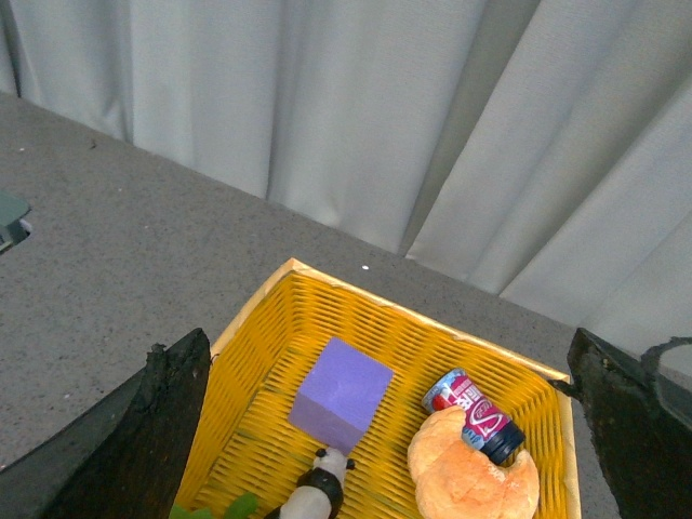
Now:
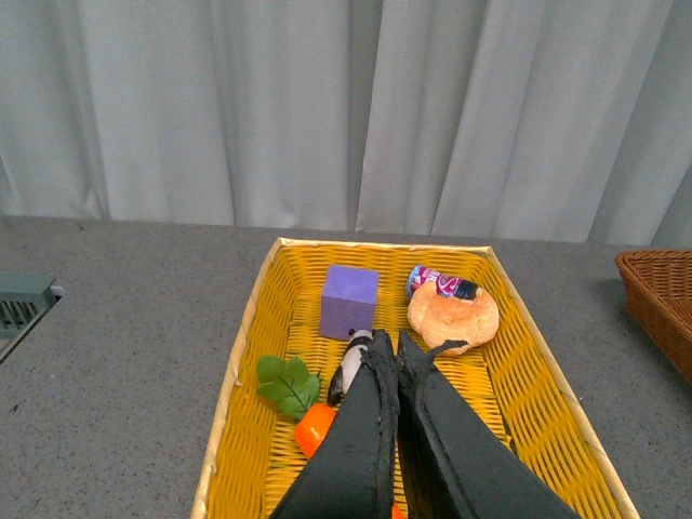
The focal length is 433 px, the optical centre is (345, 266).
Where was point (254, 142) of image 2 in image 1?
[313, 110]
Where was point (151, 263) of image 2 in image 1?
[145, 224]
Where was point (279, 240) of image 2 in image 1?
[292, 261]
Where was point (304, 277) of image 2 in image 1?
[307, 318]
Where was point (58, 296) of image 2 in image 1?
[28, 233]
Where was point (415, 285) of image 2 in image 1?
[439, 402]
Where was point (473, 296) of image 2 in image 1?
[510, 460]
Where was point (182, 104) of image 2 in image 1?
[230, 34]
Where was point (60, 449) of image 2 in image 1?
out of view
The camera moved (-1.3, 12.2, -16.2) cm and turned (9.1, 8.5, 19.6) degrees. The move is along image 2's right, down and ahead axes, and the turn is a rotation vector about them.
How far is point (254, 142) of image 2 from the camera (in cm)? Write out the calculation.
Same point in image 1: (313, 110)
Lens distortion: small
Corrected for the turn = (313, 110) rotated by (-9.1, -8.5, -19.6) degrees = (212, 210)
Parallax in y = 210 − 142 = 68 px
Pixels from centre = 210 − 266 = -56 px
Depth = (focal length × move down − pixels from centre × move ahead) / parallax = (433 × 12.2 − (-56) × (-16.2)) / 68 = (5282.6 − 907.2) / 68 = 4375.4 / 68 = 64.3 cm
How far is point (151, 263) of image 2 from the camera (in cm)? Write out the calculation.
Same point in image 1: (145, 224)
Lens distortion: small
Corrected for the turn = (145, 224) rotated by (-9.1, -8.5, -19.6) degrees = (69, 379)
Parallax in y = 379 − 263 = 116 px
Pixels from centre = 379 − 266 = 113 px
Depth = (focal length × move down − pixels from centre × move ahead) / parallax = (433 × 12.2 − 113 × (-16.2)) / 116 = (5282.6 − (-1830.6)) / 116 = 7113.2 / 116 = 61.3 cm
